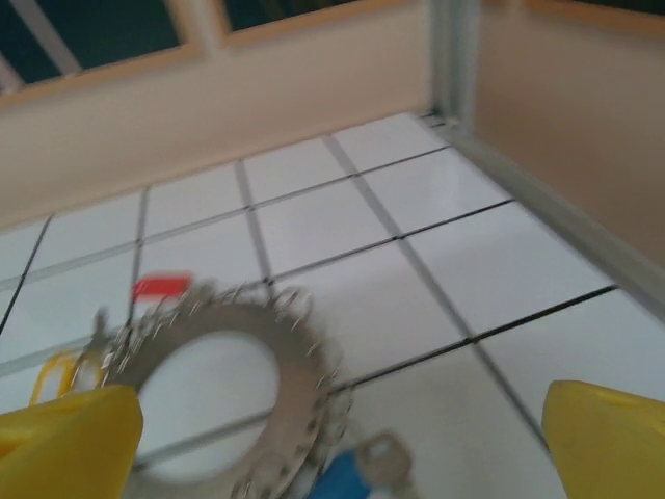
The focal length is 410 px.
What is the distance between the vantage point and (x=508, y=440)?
0.186 meters

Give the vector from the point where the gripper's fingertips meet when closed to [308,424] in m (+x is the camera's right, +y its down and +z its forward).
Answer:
(-0.014, 0.051, 0.113)

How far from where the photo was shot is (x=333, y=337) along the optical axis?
24.6 cm

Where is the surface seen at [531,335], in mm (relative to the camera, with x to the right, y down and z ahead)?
(109, 45, 223)

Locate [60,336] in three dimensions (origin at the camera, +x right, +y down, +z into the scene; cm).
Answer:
(-19.0, 5.8, 28.5)

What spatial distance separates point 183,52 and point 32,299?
26.5cm

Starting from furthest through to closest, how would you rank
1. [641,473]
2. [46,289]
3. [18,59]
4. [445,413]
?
[18,59] → [46,289] → [445,413] → [641,473]

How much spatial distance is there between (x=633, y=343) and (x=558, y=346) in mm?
36

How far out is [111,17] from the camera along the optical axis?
1.217 ft

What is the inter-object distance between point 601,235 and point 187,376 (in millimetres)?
290

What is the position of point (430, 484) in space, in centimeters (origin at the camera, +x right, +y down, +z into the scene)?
(4.3, 10.1, 17.7)

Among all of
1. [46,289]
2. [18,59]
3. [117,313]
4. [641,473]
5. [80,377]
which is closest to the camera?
[641,473]

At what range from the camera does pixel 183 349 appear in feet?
0.844

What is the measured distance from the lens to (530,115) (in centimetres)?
37.9

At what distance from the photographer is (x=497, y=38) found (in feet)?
1.306

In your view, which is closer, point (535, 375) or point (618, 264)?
point (535, 375)

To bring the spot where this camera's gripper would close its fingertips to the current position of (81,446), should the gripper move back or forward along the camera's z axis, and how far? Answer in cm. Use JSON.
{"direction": "back", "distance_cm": 2.0}

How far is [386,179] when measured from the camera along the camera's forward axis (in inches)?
14.31

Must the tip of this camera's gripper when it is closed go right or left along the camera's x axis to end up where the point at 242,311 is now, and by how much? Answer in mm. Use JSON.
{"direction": "left", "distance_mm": 61}

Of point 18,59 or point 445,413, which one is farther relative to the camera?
point 18,59

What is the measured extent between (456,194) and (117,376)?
0.274 m

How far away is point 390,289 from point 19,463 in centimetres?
22.2

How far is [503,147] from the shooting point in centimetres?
42.8

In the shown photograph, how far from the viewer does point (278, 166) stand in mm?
414

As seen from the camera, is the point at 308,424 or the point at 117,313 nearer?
the point at 308,424

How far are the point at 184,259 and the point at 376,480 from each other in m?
0.222

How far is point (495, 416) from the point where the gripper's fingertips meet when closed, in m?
0.134
